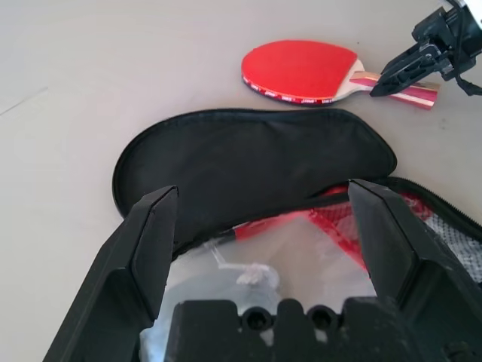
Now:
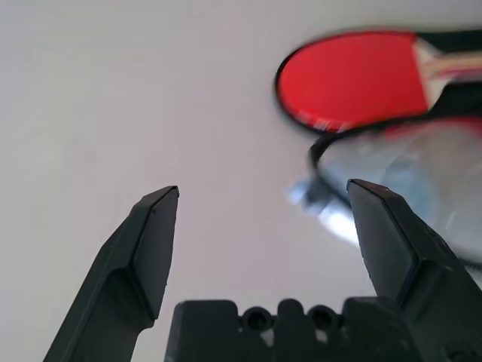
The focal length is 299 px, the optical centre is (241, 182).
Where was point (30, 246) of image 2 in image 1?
out of view
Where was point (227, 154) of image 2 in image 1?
[61, 270]
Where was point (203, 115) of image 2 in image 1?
[34, 215]
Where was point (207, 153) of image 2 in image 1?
[33, 271]
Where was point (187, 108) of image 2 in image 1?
[12, 208]
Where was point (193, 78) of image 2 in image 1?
[27, 164]
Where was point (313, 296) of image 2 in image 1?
out of view
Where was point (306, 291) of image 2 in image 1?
out of view
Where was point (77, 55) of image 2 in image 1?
out of view
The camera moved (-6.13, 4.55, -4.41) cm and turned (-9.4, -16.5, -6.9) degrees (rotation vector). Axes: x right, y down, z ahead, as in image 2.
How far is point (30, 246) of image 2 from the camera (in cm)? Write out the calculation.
In image 1: out of view, so can't triangulate
Depth by eye ~ 30.8 cm
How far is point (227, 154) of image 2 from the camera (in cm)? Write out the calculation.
In image 1: (61, 270)
Lens distortion: small
Without the rotation = (61, 270) rotated by (9.4, 16.5, 6.9) degrees = (161, 197)
Disparity in x = 161 - 227 = -66 px
Pixels from centre = 161 - 241 = -80 px
Depth = (focal length * move right - pixels from centre * move ahead) / disparity = (299 * (-6.13) - (-80) * (-4.41)) / (-66) = (-1832.87 - 352.8) / (-66) = -2185.67 / (-66) = 33.1 cm
